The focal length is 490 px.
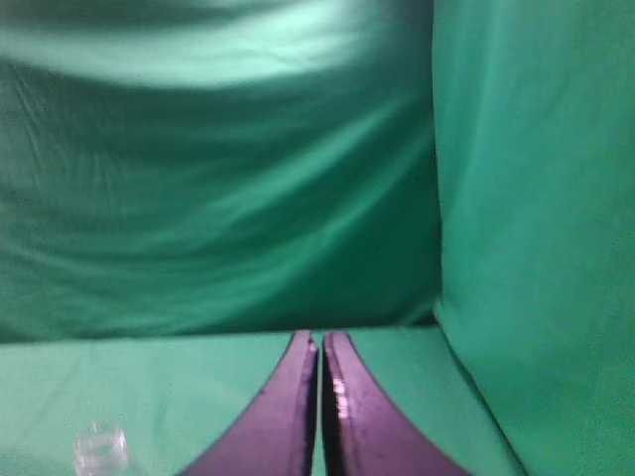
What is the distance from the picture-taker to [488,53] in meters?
0.359

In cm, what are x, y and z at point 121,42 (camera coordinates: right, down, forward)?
(-16.7, -15.0, 41.3)

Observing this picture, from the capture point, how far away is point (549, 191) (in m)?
0.320

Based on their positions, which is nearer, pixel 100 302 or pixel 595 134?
pixel 595 134

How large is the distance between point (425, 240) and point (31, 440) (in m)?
0.415

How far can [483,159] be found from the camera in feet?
1.295

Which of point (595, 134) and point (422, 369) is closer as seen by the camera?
point (595, 134)

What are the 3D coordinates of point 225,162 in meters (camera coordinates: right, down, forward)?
(-0.090, -0.055, 0.466)

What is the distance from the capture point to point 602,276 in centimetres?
28.7

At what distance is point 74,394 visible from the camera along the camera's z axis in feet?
1.558

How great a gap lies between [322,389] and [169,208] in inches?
16.06

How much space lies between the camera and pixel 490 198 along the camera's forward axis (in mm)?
396

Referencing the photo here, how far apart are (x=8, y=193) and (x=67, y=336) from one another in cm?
16.7

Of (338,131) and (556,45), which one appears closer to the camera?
(556,45)

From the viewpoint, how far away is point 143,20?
1.341 feet

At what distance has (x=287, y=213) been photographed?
0.494m

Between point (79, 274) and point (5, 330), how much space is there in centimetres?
10.9

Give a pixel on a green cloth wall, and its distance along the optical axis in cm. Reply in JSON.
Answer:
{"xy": [537, 219], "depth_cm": 33.8}
